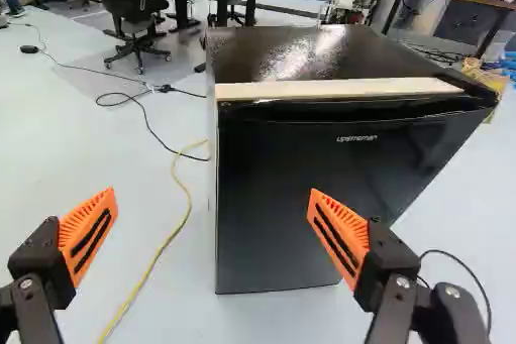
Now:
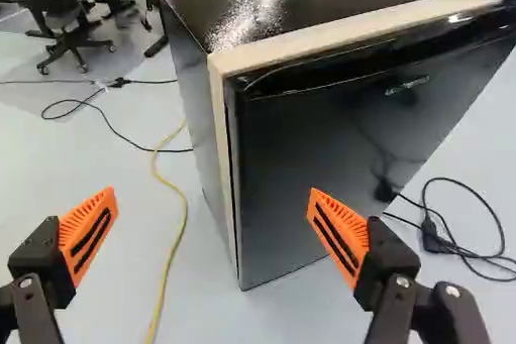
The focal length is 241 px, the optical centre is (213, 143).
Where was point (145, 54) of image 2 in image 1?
[195, 69]
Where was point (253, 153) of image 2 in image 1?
[233, 159]
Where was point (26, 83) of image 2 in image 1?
[92, 71]
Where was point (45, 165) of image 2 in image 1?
[87, 142]
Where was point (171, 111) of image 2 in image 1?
[202, 123]
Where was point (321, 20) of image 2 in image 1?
[308, 77]
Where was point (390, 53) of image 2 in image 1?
[347, 111]
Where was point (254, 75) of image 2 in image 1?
[241, 104]
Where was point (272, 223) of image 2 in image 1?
[246, 227]
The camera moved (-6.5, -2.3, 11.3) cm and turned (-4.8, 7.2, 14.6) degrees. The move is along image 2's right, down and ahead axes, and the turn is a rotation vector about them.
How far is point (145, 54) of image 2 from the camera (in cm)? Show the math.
In image 1: (195, 69)
Lens distortion: small
Corrected for the turn = (195, 69) rotated by (4.8, -7.2, -14.6) degrees = (142, 56)
Disparity in x = 142 − 145 = -3 px, too small to triangulate
Estimated depth ≈ 197.6 cm
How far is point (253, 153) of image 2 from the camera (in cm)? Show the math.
In image 1: (233, 159)
Lens distortion: small
Corrected for the turn = (233, 159) rotated by (4.8, -7.2, -14.6) degrees = (204, 137)
Disparity in x = 204 − 253 = -49 px
Pixels from centre = 204 − 213 = -9 px
Depth = (focal length × move right − pixels from centre × move ahead) ÷ disparity = (241 × (-6.5) − (-9) × 11.3) ÷ (-49) = (-1566.5 − (-101.7)) ÷ (-49) = -1464.8 ÷ (-49) = 29.9 cm
